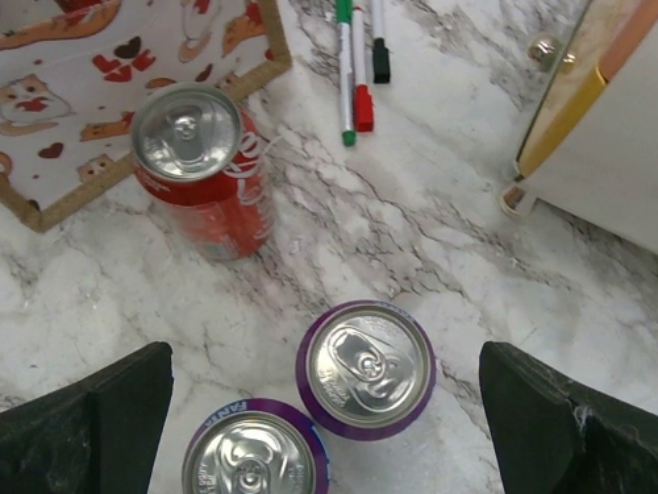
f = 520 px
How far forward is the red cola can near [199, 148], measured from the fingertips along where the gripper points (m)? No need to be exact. Close to 0.13 m.
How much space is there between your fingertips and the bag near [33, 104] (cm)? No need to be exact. It measures 23 cm.
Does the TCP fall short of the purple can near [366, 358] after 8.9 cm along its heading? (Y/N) N
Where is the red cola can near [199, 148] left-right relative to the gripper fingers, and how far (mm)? For the red cola can near [199, 148]: 63 mm left.
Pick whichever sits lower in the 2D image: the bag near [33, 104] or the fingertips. In the 2D image, the fingertips appear lower than the bag near [33, 104].
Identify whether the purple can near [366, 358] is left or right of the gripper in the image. My answer: right.
